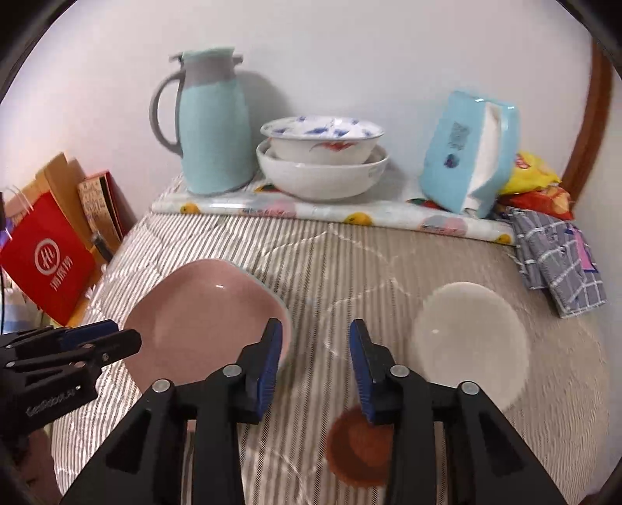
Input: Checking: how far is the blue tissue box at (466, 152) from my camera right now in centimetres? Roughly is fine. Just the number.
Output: 27
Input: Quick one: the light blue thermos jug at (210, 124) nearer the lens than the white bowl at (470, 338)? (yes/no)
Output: no
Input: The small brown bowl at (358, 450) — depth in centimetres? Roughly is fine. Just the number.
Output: 15
